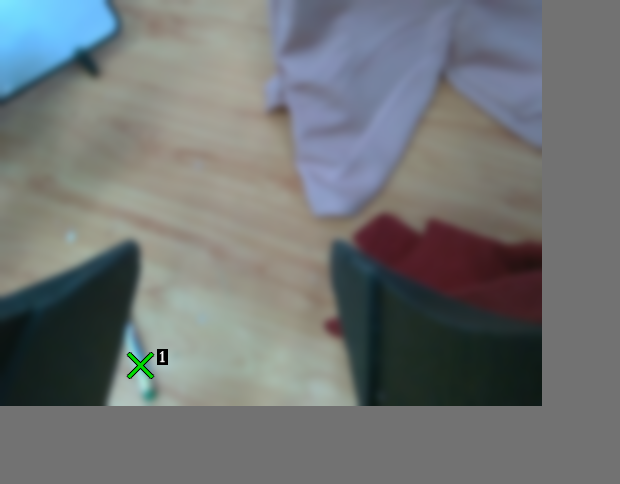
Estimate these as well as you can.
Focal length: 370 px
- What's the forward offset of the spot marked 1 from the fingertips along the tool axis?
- 17 mm.
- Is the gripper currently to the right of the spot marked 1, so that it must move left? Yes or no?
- Yes.
